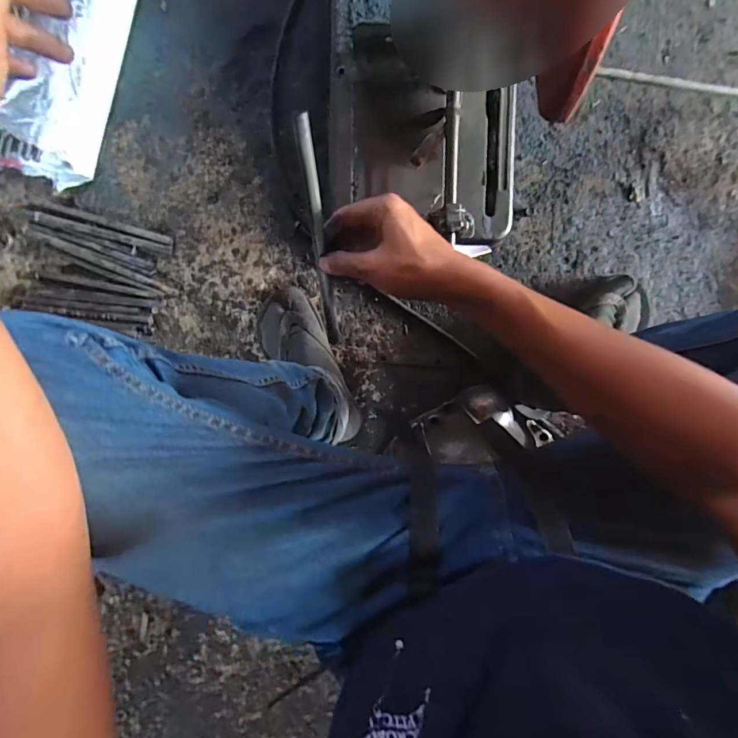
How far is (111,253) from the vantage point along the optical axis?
0.687 m

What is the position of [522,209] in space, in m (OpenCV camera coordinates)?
(0.237, -0.247, 0.685)

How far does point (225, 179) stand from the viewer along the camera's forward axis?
69.0 centimetres

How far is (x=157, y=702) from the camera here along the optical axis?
77.7cm

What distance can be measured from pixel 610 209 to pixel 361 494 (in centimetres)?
59.9

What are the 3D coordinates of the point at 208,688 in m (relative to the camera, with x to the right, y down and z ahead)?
(-0.281, 0.560, 0.778)

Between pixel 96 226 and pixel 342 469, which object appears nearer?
pixel 342 469

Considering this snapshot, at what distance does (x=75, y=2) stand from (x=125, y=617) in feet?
3.072

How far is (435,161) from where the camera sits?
0.610 m

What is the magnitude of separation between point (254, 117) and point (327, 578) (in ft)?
2.136

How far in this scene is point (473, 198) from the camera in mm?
615

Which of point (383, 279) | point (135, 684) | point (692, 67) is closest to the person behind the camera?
point (383, 279)

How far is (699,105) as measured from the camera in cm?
66.6

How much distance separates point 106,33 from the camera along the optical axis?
63.4cm

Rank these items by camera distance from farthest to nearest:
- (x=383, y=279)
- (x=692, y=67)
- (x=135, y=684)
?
(x=135, y=684)
(x=692, y=67)
(x=383, y=279)

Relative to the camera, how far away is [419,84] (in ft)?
1.947

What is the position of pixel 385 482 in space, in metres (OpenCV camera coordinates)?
(0.014, 0.097, 0.377)

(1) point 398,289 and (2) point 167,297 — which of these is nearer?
(1) point 398,289

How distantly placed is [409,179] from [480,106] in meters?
0.136

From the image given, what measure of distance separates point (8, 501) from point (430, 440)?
50.4 centimetres

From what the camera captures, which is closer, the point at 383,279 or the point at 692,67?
the point at 383,279

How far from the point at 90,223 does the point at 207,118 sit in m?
0.247

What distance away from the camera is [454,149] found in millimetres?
585
